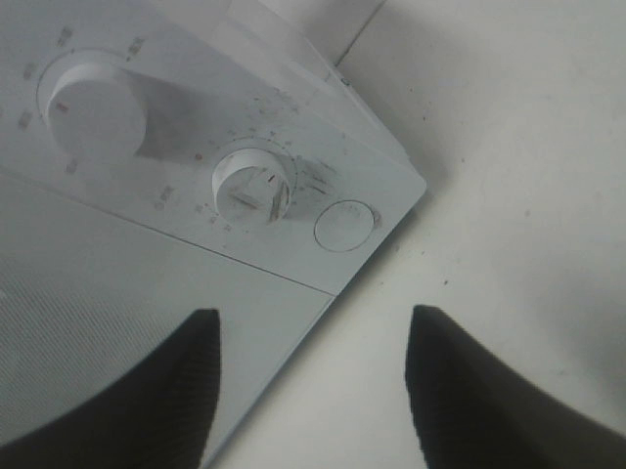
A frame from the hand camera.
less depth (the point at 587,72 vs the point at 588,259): the point at 588,259
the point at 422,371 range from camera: 107 mm
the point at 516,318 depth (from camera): 221 mm
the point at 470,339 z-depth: 100 mm
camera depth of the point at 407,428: 250 mm
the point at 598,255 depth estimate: 202 mm
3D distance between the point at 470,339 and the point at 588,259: 133 mm
